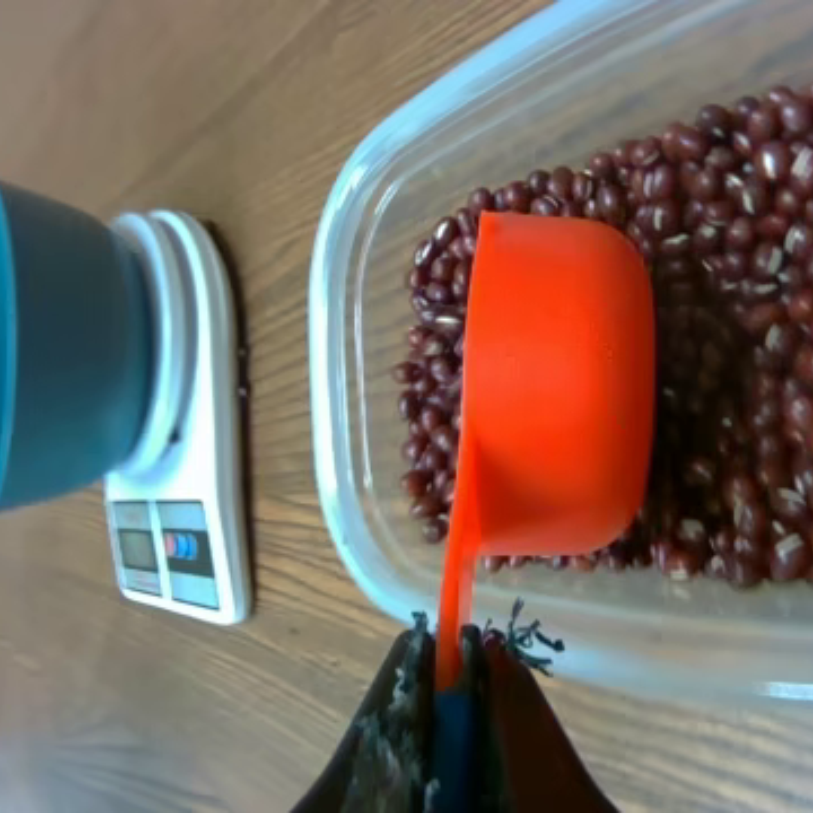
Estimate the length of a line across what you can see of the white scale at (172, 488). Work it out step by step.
True size ~ 21.3 cm
Edge pixels: (160, 210), (181, 612)
Size in pixels = sqrt((181 - 160)**2 + (612 - 210)**2) = 403 px
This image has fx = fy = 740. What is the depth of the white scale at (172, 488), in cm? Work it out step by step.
Distance from the camera = focal length * true size / size in pixels = 740 * 21.3 / 403 = 39.1 cm
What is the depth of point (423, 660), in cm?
8.2
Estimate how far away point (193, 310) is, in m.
0.36
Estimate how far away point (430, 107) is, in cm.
15.3
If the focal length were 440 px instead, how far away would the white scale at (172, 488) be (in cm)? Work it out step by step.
Distance from the camera = focal length * true size / size in pixels = 440 * 21.3 / 403 = 23.3 cm
